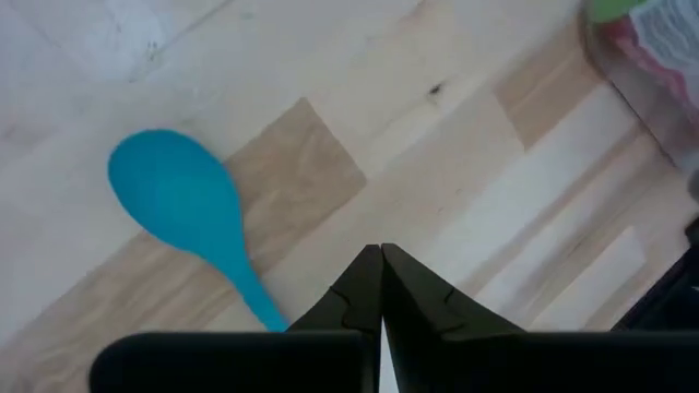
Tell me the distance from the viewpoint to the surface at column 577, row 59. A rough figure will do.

~18cm

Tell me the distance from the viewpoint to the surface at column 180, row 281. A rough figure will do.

~14cm

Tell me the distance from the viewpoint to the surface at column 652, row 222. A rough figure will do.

~22cm

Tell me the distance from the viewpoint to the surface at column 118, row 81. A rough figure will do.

~12cm

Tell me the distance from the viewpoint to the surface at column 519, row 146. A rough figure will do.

~18cm

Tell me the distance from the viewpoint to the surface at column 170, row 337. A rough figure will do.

~3cm

